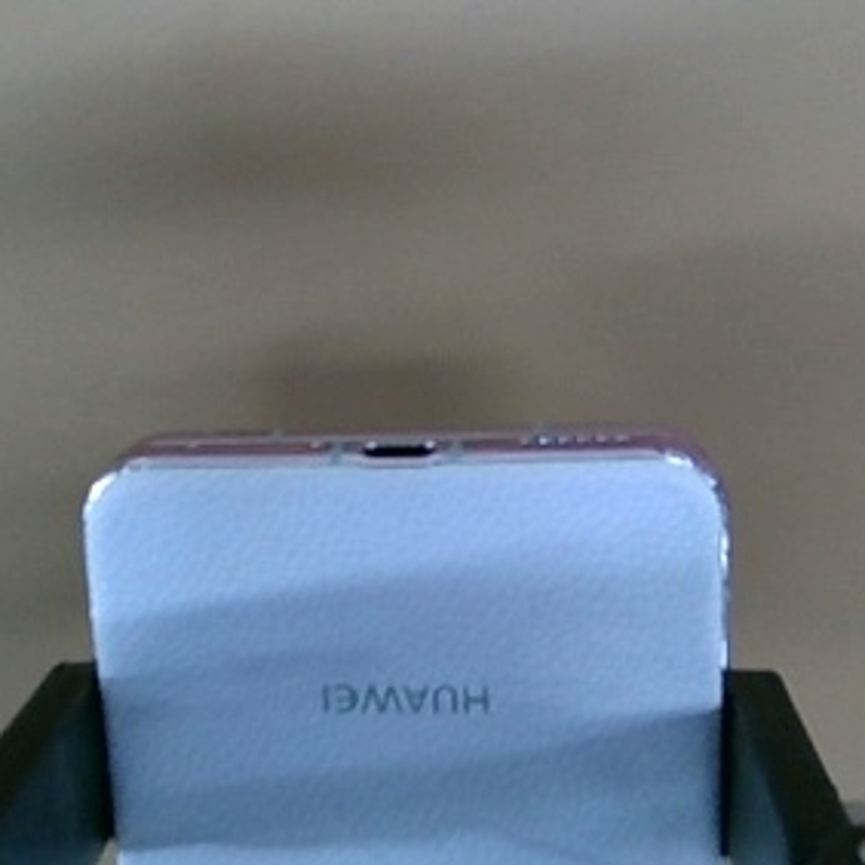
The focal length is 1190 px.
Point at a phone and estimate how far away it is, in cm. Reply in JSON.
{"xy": [415, 670], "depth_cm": 13.7}
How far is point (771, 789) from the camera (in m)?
0.122
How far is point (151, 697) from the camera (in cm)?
13.9
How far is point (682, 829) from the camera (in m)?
0.139
